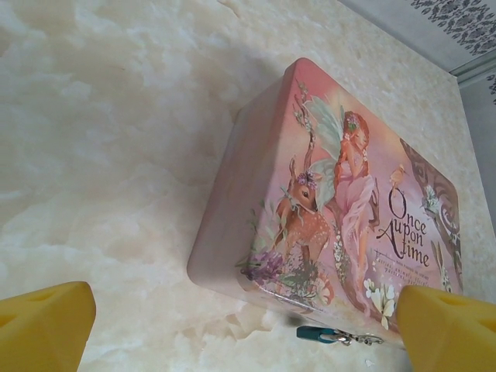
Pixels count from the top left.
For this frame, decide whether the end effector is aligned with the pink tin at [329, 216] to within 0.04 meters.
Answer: no
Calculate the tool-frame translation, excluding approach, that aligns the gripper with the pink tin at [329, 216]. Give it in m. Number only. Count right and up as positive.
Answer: [0.057, -0.036]
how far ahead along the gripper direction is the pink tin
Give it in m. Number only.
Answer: 0.109
